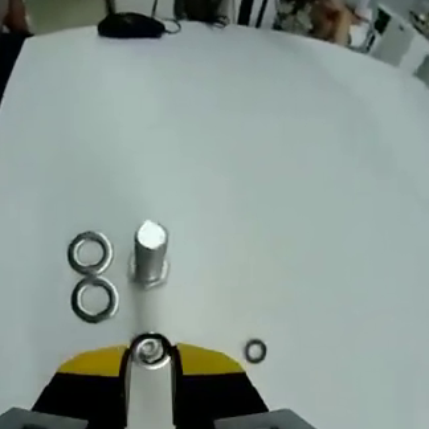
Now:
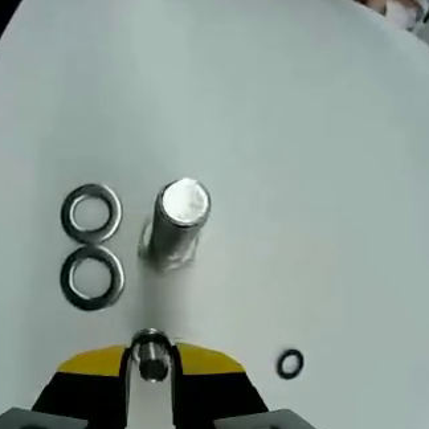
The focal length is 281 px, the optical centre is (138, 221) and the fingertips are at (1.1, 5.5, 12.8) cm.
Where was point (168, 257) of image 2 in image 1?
[149, 277]
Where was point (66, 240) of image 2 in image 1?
[73, 274]
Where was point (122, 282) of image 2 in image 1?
[118, 300]
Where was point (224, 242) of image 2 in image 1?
[190, 263]
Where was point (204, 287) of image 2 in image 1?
[179, 296]
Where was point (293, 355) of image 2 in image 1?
[257, 343]
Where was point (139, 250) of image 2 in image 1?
[128, 276]
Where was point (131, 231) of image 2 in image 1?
[121, 262]
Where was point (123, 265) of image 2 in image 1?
[117, 288]
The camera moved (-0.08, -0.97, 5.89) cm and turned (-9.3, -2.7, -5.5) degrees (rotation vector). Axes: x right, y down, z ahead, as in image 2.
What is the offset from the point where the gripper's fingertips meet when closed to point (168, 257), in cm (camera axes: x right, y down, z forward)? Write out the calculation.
In image 1: (149, 277)
Lens distortion: small
Corrected for the turn = (149, 277) rotated by (9.3, 2.7, 5.5) degrees = (159, 232)
Disparity in y = 232 − 257 = -25 px
Pixels from centre = 232 − 221 = 11 px
Depth = (focal length × move down − pixels from centre × move ahead) / disparity = (281 × (-0.97) − 11 × 5.89) / (-25) = (-272.57 − 64.79) / (-25) = -337.36 / (-25) = 13.5 cm
Right of the camera = (x − centre x) × depth / focal length = (168 − 138) × 13.5 / 281 = 1.4 cm
Down from the camera = (y − centre y) × depth / focal length = (257 − 221) × 13.5 / 281 = 1.7 cm
Offset = (right, down, depth) − fingertips = (1.4, 1.7, 13.5) − (1.1, 5.5, 12.8) = (0.3, -3.8, 0.7) cm
If I closed now, would that point be between the fingertips? no
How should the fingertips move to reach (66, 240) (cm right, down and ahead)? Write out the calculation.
In image 1: (73, 274)
Lens distortion: small
Corrected for the turn = (73, 274) rotated by (9.3, 2.7, 5.5) degrees = (85, 222)
Disparity in x = 85 − 66 = 19 px
Pixels from centre = 85 − 138 = -53 px
Depth = (focal length × move right − pixels from centre × move ahead) / disparity = (281 × (-0.08) − (-53) × 5.89) / 19 = (-22.48 − (-312.17)) / 19 = 289.69 / 19 = 15.2 cm
Right of the camera = (x − centre x) × depth / focal length = (66 − 138) × 15.2 / 281 = -3.9 cm
Down from the camera = (y − centre y) × depth / focal length = (240 − 221) × 15.2 / 281 = 1.0 cm
Offset = (right, down, depth) − fingertips = (-3.9, 1.0, 15.2) − (1.1, 5.5, 12.8) = (-5.0, -4.5, 2.4) cm
If I closed now, would that point be between the fingertips? no
